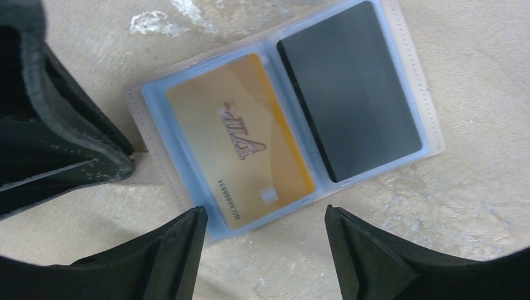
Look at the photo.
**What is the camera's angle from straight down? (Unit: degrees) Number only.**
7

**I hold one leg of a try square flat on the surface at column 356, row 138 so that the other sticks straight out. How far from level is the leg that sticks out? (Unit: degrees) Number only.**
86

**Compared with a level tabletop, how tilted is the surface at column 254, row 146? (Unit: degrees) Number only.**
3

